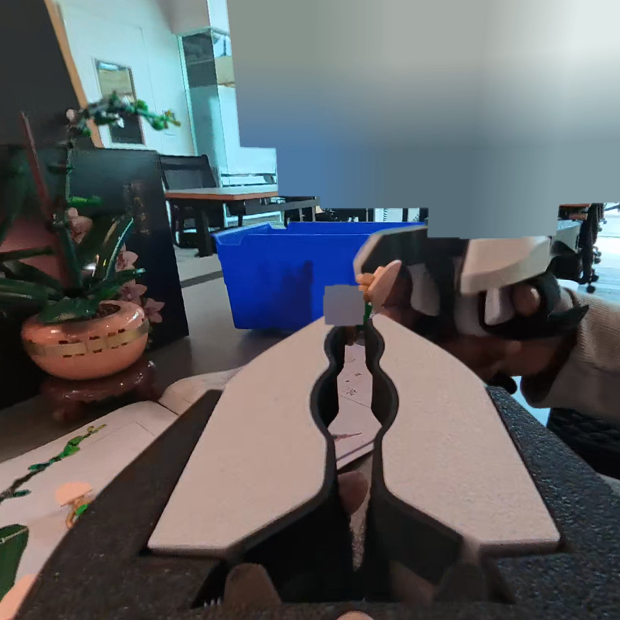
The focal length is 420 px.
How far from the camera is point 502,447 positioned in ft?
0.24

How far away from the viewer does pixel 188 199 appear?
2.91 metres

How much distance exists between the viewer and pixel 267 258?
17.03 inches

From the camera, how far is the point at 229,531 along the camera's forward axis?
6.5cm

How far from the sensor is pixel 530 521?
60 millimetres

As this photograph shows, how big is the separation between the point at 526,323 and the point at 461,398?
0.14 meters

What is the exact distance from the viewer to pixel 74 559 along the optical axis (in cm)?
6.4

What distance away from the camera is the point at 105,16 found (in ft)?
16.07

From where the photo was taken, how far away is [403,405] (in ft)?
0.28

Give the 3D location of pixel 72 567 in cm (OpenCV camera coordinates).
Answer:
(-3.4, 3.8, 6.3)

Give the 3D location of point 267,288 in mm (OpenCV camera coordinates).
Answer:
(-39, -18, 446)

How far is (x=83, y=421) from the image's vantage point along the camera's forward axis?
0.32m

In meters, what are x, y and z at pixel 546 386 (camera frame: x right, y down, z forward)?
(0.170, 0.055, 0.276)
